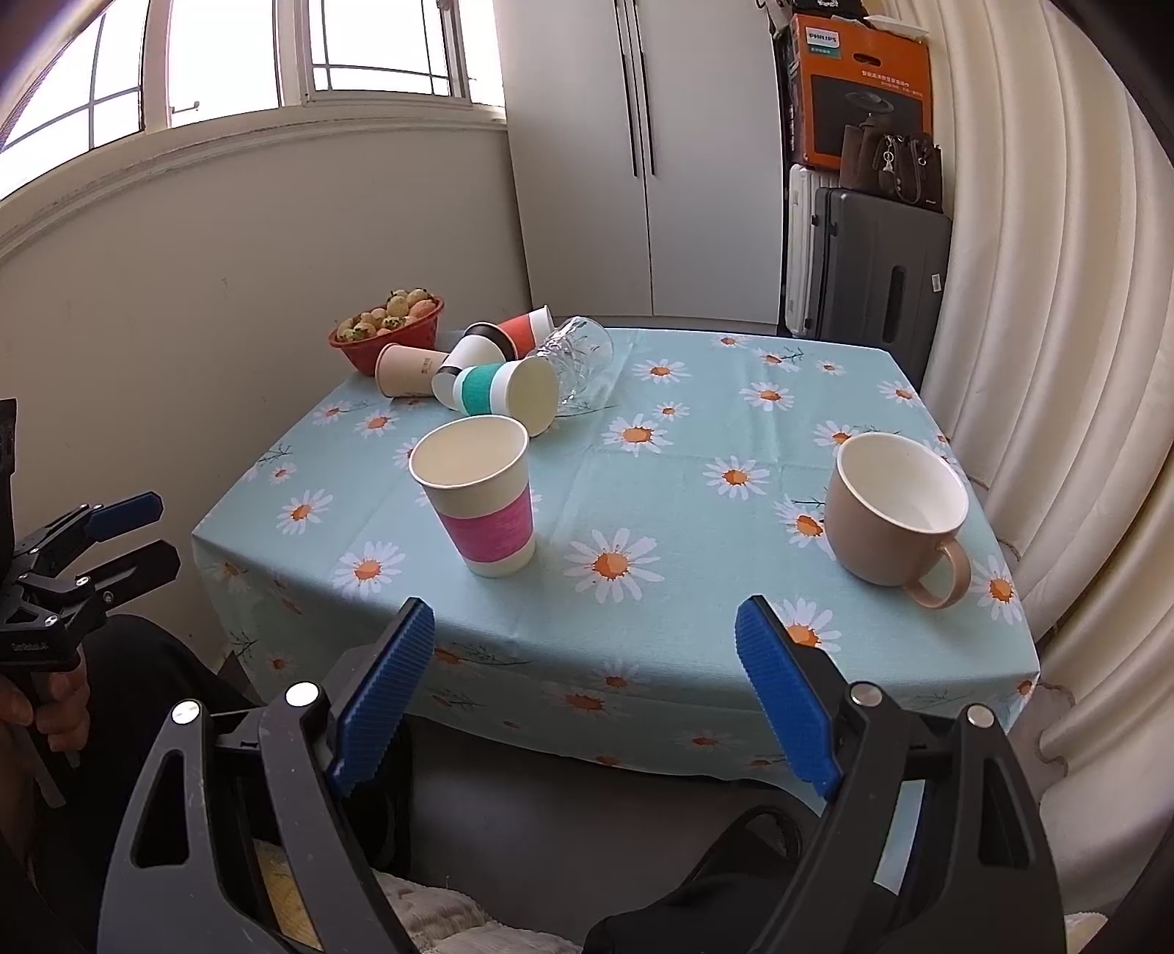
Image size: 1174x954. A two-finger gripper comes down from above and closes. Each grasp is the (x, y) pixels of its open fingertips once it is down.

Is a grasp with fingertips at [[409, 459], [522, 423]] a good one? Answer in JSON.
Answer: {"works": false, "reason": "misses"}

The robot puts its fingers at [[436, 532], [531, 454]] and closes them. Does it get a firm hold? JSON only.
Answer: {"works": true}

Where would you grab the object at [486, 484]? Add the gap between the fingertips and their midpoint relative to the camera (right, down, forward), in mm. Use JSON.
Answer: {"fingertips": [[415, 509], [544, 467]], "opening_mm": 90, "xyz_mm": [-66, 0, 290]}

